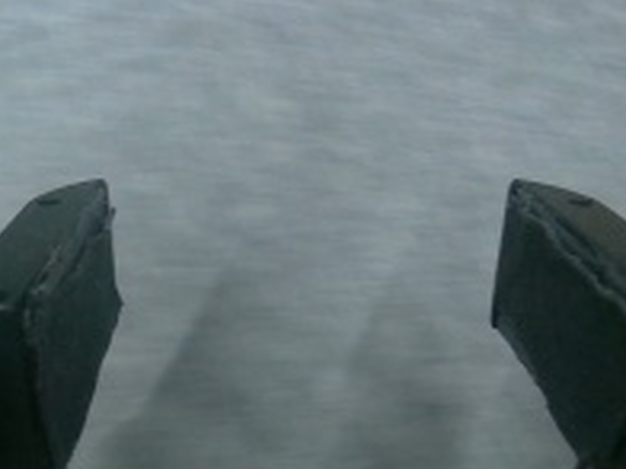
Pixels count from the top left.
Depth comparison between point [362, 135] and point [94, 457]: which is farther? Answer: point [362, 135]
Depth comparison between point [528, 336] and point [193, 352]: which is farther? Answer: point [193, 352]
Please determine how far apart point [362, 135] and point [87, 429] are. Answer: approximately 7.9 centimetres
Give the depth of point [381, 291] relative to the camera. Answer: approximately 13.1 centimetres
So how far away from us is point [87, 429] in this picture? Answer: approximately 11.4 centimetres
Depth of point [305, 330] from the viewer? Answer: approximately 12.6 centimetres
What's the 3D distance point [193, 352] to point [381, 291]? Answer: approximately 3.7 centimetres
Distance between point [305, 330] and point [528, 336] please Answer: approximately 4.4 centimetres
